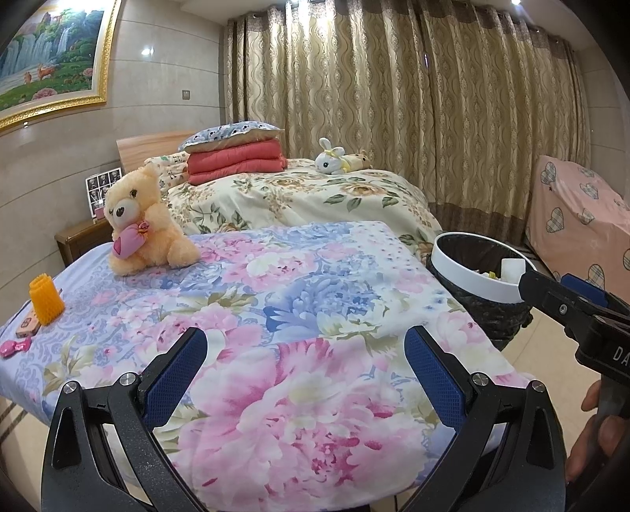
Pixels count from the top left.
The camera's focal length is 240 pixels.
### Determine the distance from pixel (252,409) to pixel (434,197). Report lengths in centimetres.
196.1cm.

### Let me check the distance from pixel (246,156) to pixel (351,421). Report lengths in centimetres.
132.8cm.

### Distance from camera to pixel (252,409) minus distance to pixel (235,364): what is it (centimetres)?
-4.6cm.

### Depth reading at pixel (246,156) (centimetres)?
123.5cm.

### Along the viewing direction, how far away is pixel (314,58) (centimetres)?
152.3cm.

